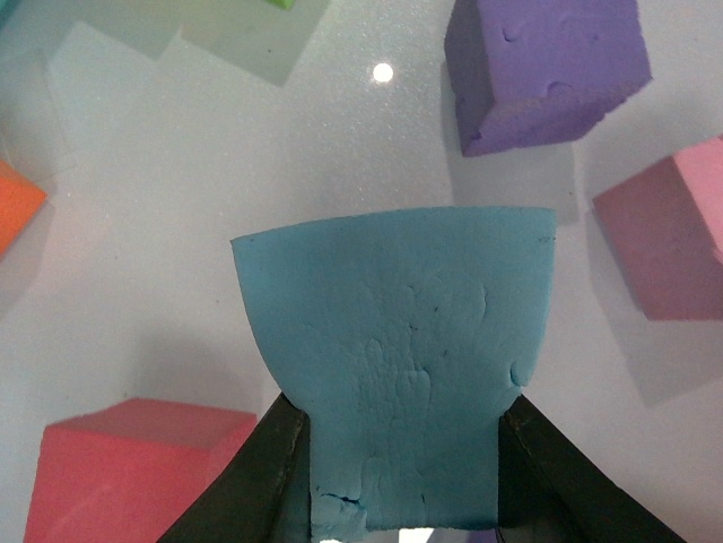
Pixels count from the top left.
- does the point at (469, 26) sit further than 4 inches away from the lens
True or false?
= true
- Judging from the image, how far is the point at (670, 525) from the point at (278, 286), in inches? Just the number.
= 8.6
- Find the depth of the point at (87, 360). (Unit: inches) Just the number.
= 8.3
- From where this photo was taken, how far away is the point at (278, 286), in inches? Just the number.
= 3.1
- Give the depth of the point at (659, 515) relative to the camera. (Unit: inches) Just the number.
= 7.8
